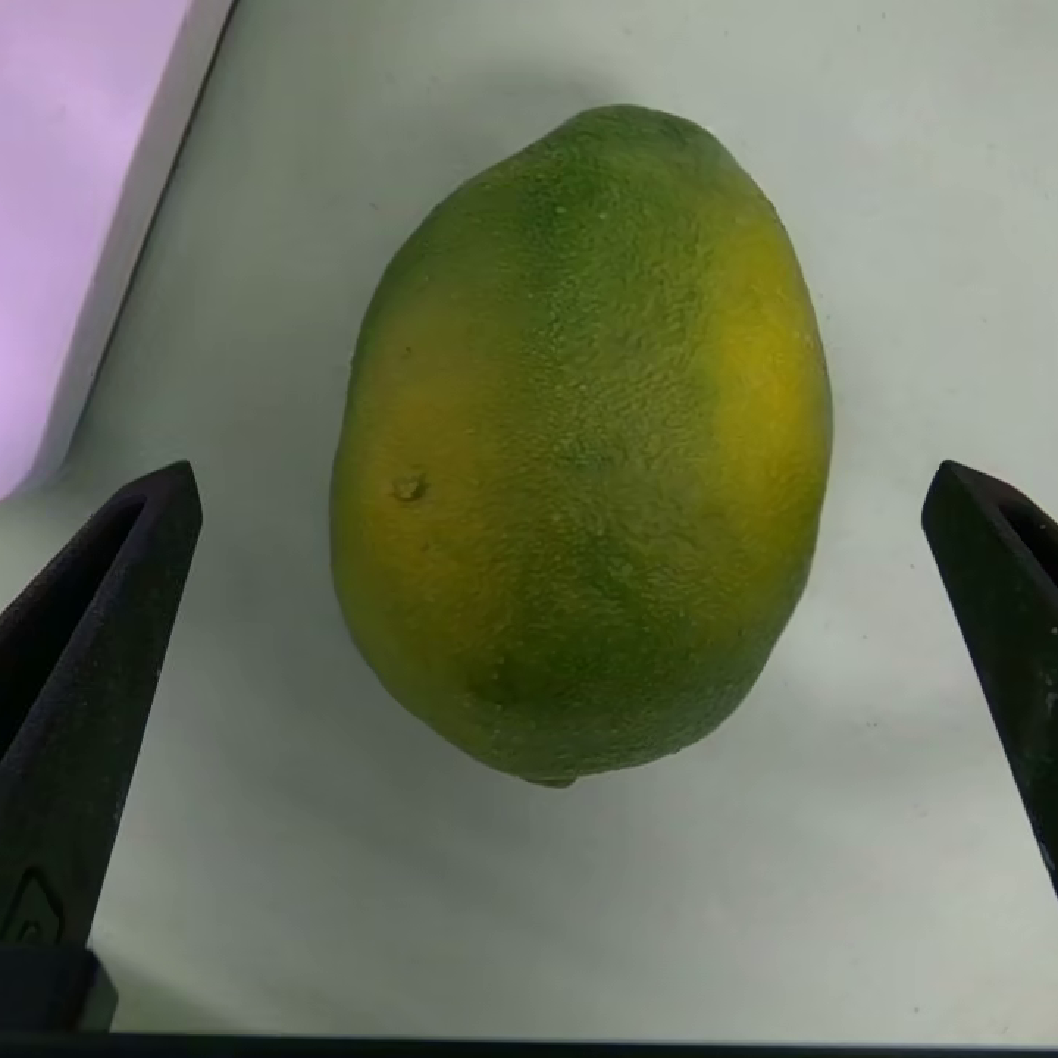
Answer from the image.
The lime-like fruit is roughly 5.5 centimeters across.
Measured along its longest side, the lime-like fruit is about 8.0 centimeters.
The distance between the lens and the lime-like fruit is 9.5 centimeters.
